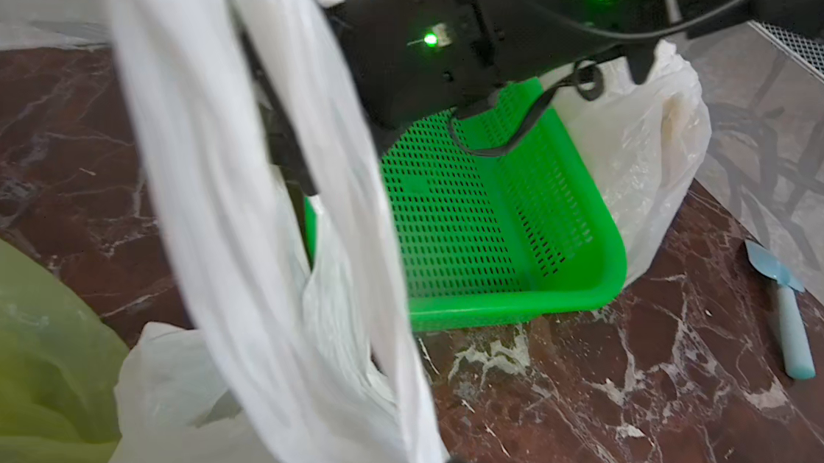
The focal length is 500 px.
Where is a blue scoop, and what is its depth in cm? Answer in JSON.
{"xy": [791, 324], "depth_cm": 56.4}
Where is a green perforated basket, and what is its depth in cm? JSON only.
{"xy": [507, 232], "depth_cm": 52.4}
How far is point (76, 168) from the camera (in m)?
0.407
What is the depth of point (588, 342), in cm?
47.7
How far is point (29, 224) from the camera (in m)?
0.366
